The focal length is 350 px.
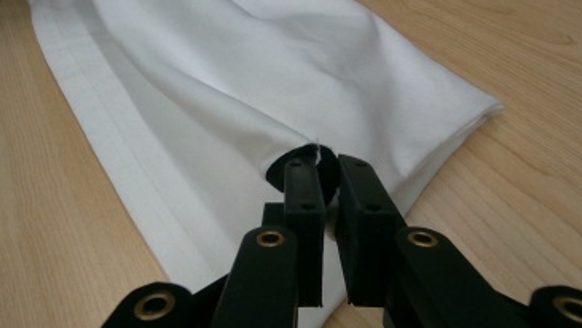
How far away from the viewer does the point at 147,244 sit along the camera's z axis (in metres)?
0.168

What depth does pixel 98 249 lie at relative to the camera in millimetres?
169

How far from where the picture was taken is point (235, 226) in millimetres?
166

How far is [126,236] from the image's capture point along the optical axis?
171 millimetres

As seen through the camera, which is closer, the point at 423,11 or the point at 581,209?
the point at 581,209

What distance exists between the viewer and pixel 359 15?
0.233 meters

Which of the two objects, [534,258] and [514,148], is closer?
[534,258]

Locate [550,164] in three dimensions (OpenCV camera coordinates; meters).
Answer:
(0.127, 0.000, 0.169)

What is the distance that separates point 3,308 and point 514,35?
32.0 cm

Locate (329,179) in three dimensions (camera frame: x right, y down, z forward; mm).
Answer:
(11, 5, 103)

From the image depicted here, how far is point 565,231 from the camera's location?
151 millimetres

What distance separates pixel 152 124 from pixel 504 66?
0.707ft

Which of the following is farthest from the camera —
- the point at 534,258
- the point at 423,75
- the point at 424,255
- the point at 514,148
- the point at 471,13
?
the point at 471,13

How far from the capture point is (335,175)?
0.104 m

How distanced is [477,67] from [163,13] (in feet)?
0.626

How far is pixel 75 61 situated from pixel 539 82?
310 millimetres

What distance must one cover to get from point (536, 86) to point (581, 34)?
2.31 inches

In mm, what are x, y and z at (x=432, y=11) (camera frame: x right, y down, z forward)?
(99, -107, 244)

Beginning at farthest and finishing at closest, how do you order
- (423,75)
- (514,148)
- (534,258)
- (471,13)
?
(471,13) → (423,75) → (514,148) → (534,258)

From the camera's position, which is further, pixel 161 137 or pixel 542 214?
pixel 161 137

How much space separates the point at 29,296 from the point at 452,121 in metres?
0.223

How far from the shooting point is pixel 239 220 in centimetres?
16.7

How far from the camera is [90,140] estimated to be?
21.0cm
